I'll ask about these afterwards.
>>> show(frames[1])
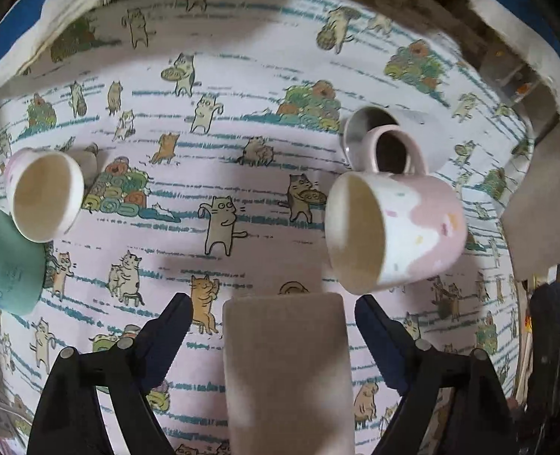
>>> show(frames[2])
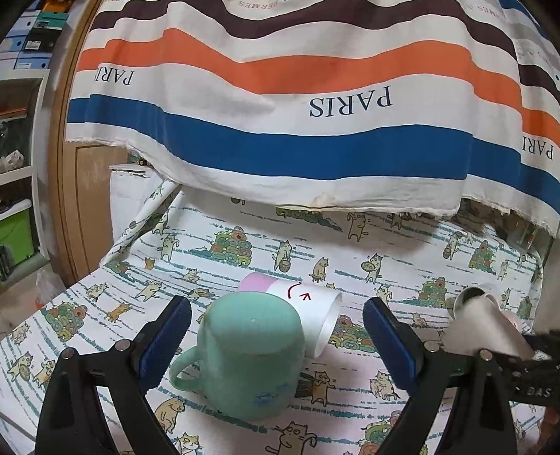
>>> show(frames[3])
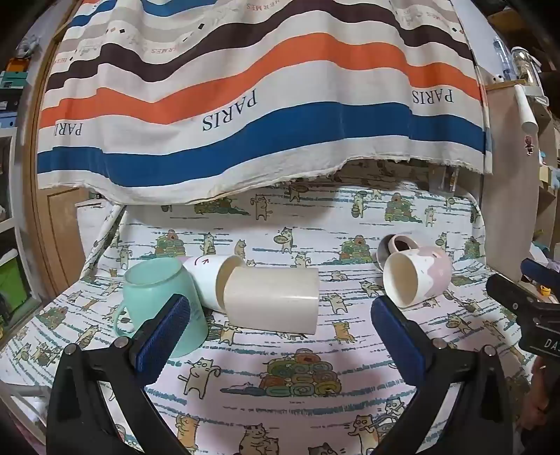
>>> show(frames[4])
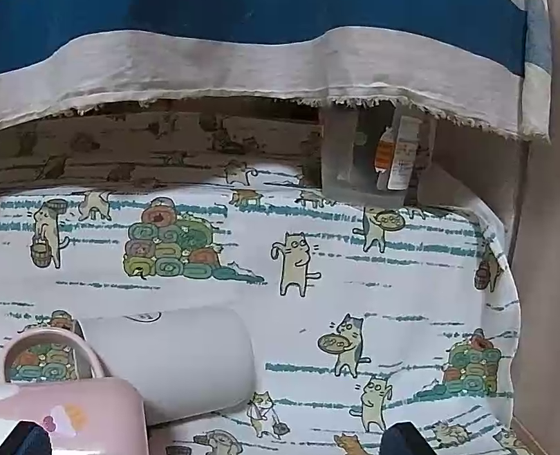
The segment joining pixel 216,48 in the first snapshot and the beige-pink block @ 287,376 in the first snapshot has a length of 0.27 m.
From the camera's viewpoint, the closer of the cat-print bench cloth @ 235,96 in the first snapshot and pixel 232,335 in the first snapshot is pixel 232,335 in the first snapshot.
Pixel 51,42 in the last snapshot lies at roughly 0.24 m from the camera.
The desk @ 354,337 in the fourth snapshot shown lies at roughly 0.34 m from the camera.
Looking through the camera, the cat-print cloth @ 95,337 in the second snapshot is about 0.17 m away.
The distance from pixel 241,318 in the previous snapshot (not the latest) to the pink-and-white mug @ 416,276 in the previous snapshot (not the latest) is 0.23 m.
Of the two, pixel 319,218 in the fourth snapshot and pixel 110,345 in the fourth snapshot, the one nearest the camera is pixel 110,345 in the fourth snapshot.
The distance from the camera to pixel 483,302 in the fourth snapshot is 0.37 m.
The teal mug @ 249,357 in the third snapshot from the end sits 0.12 m from the camera.
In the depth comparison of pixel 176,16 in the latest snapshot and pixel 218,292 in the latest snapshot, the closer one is pixel 176,16 in the latest snapshot.
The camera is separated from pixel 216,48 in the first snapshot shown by 0.17 m.
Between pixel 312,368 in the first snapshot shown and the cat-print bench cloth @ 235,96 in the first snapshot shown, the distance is 0.25 m.
